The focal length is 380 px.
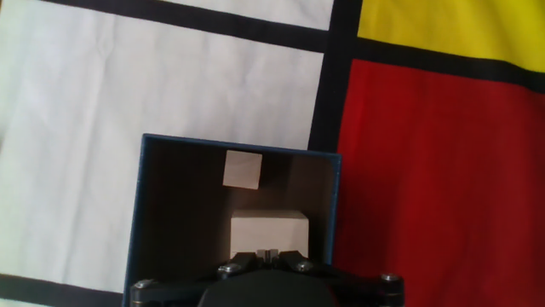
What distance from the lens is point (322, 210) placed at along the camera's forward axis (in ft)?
1.079

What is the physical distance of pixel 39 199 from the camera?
1.117 feet

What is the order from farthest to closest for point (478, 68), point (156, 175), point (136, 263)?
point (478, 68)
point (156, 175)
point (136, 263)

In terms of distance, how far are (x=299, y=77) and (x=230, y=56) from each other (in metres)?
0.066

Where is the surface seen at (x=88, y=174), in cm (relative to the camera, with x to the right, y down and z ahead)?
(-16.5, 2.2, 34.3)

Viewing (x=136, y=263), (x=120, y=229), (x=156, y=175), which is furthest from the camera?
(x=120, y=229)

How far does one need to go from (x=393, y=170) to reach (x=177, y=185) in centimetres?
19.7

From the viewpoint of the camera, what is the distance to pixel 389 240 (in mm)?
354

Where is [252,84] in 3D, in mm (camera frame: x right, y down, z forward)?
(-21, -60, 354)

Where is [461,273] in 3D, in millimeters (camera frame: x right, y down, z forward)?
(172, 113, 356)

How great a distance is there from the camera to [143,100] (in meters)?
0.349

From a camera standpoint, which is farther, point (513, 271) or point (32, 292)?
point (513, 271)

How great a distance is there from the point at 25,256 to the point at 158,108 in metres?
0.173

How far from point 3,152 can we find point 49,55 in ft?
0.312

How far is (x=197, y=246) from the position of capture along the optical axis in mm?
341

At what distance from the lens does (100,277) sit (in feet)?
1.113

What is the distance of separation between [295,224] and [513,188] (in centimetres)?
22.2

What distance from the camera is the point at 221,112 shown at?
352mm

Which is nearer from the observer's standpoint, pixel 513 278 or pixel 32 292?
pixel 32 292

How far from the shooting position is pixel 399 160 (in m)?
0.358

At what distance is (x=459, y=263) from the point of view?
0.356m

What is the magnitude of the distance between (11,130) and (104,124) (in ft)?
0.265

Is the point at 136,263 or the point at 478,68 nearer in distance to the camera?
the point at 136,263
